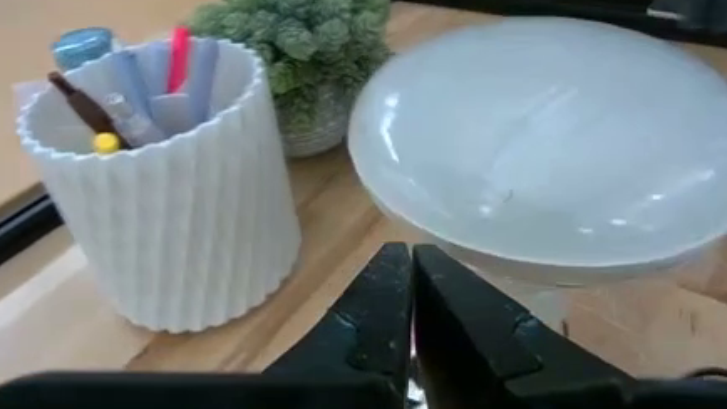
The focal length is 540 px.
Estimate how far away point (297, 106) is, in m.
0.34
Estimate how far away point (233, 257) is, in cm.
27.0
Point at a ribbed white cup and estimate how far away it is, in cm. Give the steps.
Position in the image: (176, 208)
Edge pixels: (67, 223), (284, 166)
Size in the image = √((284 − 67)² + (223 − 166)²) = 224 px
True size ≈ 10.6 cm
Distance from the camera = focal length × true size / size in the image = 540 × 10.6 / 224 = 25.6 cm
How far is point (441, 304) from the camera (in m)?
0.08
